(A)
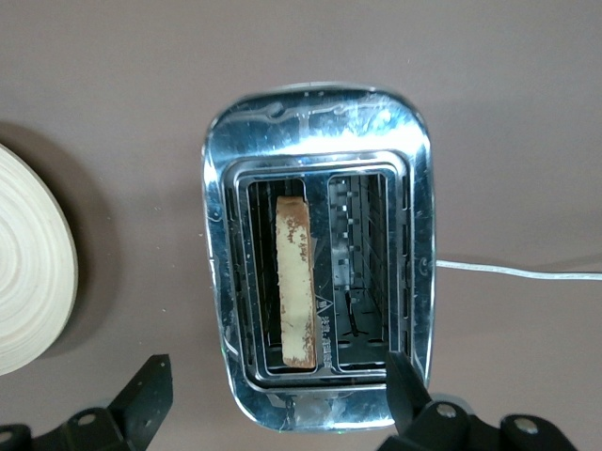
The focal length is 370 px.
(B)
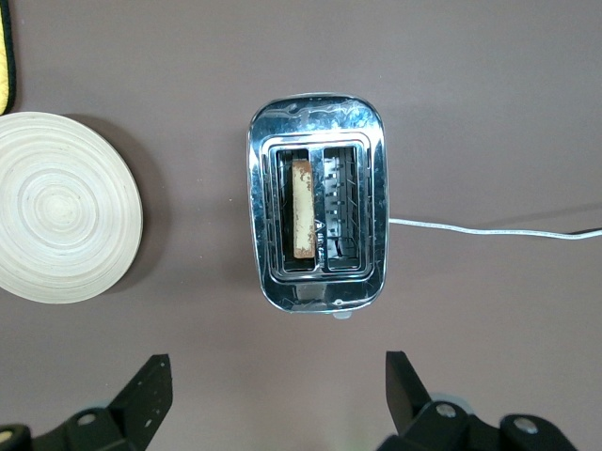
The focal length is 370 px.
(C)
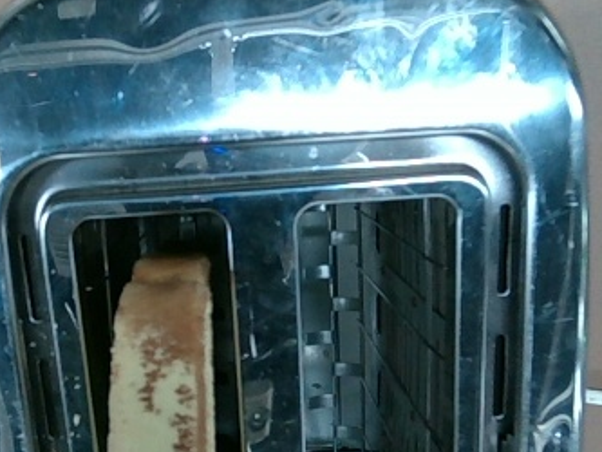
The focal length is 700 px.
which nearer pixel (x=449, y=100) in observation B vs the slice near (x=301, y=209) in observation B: The slice near (x=301, y=209) in observation B.
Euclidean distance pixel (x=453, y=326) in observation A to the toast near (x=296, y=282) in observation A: 30 centimetres.
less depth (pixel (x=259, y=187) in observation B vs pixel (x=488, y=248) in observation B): Pixel (x=259, y=187) in observation B.
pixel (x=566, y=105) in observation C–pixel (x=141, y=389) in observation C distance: 11 centimetres.
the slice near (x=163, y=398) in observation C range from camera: 13 centimetres.
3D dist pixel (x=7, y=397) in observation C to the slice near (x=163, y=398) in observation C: 5 centimetres.
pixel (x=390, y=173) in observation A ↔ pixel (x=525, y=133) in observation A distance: 25 centimetres.
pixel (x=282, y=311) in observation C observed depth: 17 centimetres.
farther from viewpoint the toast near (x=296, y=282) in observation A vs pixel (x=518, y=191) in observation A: Pixel (x=518, y=191) in observation A.
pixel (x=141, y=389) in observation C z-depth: 13 centimetres.
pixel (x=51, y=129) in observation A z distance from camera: 41 centimetres.
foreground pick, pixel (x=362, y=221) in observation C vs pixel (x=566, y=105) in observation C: Pixel (x=566, y=105) in observation C.
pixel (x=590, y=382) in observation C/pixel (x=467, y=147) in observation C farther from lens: Pixel (x=590, y=382) in observation C.
